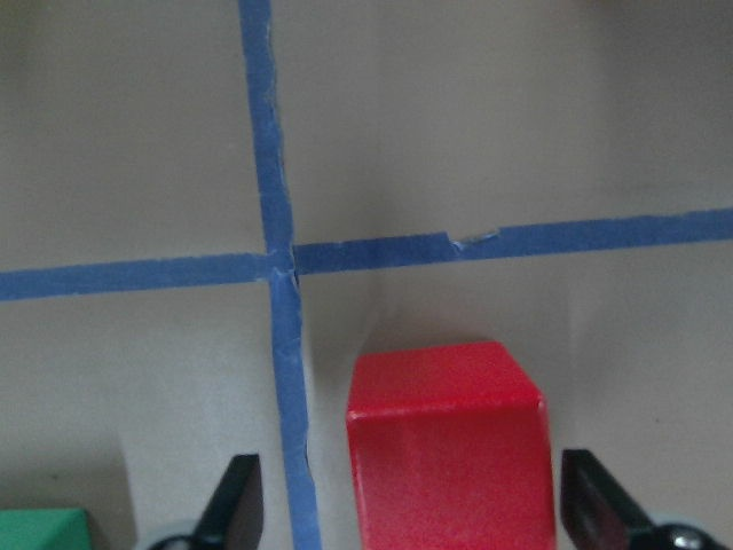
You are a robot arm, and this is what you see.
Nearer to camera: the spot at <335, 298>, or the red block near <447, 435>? Going with the red block near <447, 435>.
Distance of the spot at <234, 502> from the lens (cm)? 12.2 centimetres, roughly.
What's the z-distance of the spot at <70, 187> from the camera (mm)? 173 millimetres.
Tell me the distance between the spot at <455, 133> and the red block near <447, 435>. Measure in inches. approx 3.6 inches
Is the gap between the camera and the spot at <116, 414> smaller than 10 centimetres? Nope.
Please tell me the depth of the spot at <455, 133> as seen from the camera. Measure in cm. About 16.6 centimetres.
